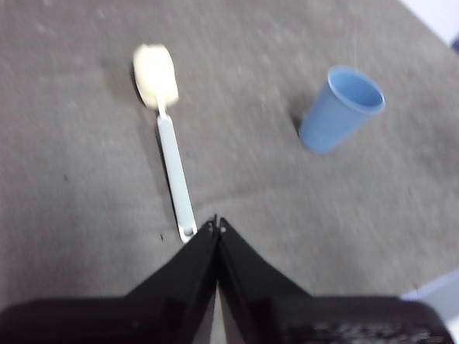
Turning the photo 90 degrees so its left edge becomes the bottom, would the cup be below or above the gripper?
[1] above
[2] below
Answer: 1
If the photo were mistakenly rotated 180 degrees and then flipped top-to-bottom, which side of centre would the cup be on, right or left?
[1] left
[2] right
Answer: 1
